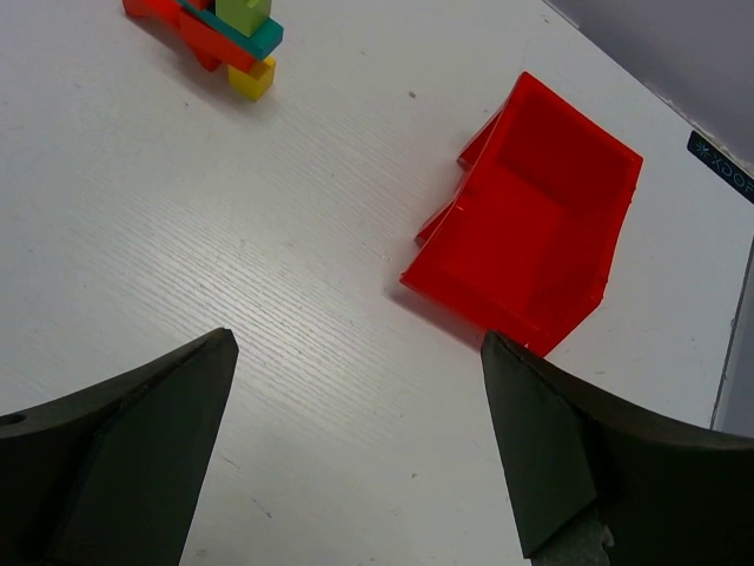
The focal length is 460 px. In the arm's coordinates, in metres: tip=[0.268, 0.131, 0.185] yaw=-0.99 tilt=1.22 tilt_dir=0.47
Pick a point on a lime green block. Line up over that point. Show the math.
Lime green block: at (244, 17)
Going straight down, the gripper lands at: (289, 391)
Offset right in the image ≈ -0.053 m
Offset up in the image ≈ 0.217 m
Image right, in the arm's axes = (cos(yaw), sin(yaw)) = (cos(-0.99), sin(-0.99)) = (0.549, -0.836)
Image up, in the arm's axes = (-sin(yaw), cos(yaw)) = (0.836, 0.549)
Move = offset right * image right + offset up * image up = -0.053 * (0.549, -0.836) + 0.217 * (0.836, 0.549) = (0.152, 0.163) m
Goal = tip + move = (0.268, 0.131) + (0.152, 0.163) = (0.420, 0.294) m
Length of the move = sqrt(0.152^2 + 0.163^2) = 0.223 m
Lined up before moving (within 0.02 m)? 0.223 >= 0.02, so no
